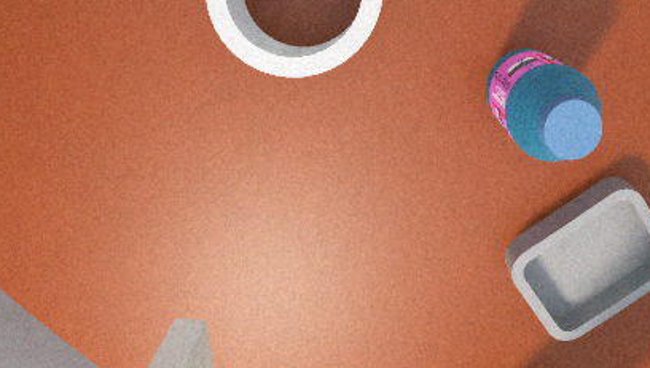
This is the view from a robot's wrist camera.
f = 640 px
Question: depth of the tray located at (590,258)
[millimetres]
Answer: Roughly 421 millimetres

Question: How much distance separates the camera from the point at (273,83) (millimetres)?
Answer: Roughly 401 millimetres

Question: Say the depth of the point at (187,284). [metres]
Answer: Roughly 0.454 metres

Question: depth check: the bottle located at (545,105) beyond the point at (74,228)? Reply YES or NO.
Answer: NO

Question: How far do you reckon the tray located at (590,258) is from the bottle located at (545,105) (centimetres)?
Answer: Roughly 17.2 centimetres

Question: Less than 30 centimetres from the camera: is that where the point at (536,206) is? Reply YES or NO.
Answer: NO

